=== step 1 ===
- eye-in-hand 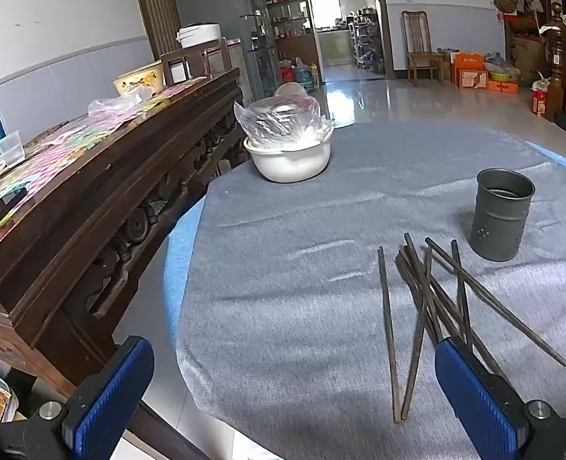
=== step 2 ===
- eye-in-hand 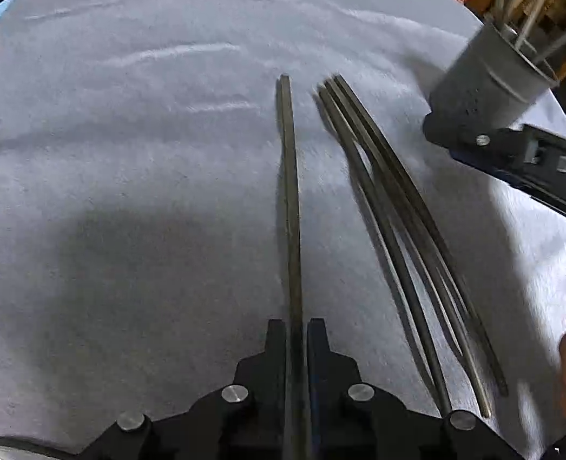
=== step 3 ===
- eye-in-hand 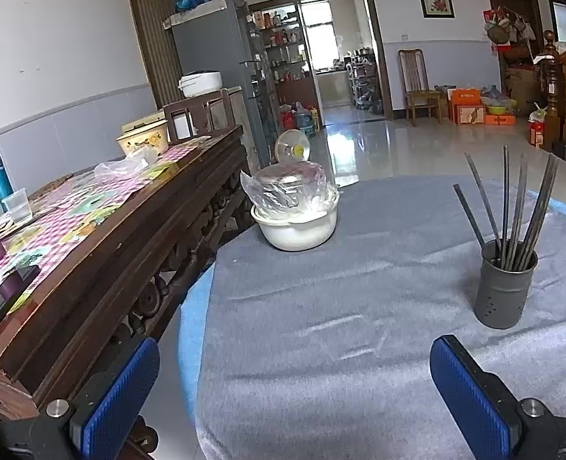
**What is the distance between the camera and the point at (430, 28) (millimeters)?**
3713 mm

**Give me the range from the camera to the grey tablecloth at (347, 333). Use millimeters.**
445 mm

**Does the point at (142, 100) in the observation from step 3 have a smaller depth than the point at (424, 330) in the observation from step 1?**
nope

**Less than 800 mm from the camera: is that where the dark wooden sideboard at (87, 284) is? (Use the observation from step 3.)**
yep

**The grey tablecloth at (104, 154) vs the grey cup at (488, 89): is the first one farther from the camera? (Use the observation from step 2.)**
nope

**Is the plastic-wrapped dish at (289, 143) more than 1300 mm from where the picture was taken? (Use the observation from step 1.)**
nope

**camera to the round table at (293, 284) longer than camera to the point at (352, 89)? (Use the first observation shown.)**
nope

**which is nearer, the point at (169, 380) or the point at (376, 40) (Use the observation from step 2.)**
the point at (169, 380)

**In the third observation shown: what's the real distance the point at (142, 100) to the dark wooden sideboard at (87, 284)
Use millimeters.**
2274 mm

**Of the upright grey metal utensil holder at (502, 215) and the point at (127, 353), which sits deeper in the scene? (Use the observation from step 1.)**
the upright grey metal utensil holder at (502, 215)

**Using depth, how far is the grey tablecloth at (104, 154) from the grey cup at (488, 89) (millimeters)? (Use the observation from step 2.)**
269 mm

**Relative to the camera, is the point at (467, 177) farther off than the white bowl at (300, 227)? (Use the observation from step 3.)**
yep

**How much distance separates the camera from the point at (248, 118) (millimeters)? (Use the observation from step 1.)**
602 mm

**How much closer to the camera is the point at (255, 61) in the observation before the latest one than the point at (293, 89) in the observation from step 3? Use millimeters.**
4131 mm

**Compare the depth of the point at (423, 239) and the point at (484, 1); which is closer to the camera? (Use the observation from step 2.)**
the point at (423, 239)

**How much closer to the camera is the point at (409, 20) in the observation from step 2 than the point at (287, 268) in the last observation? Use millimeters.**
260 mm

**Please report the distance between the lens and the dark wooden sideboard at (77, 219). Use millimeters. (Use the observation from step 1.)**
372 mm

